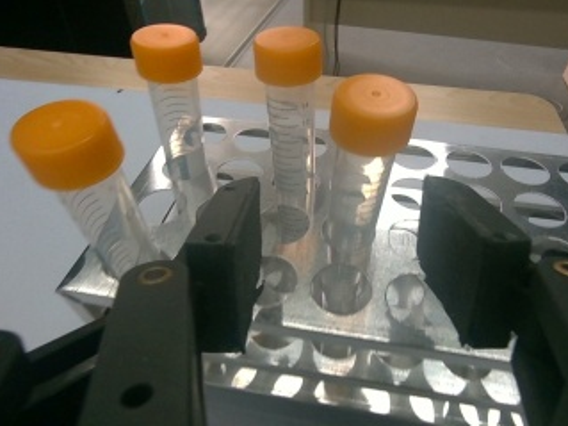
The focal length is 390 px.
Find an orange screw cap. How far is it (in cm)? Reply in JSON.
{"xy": [374, 102], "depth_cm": 9.3}
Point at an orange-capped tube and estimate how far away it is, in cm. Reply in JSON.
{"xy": [68, 148], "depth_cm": 8.2}
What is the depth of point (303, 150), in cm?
13.9
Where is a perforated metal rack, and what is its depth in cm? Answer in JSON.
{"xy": [373, 357], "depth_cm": 10.3}
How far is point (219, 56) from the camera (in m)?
1.939
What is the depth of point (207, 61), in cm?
189.1
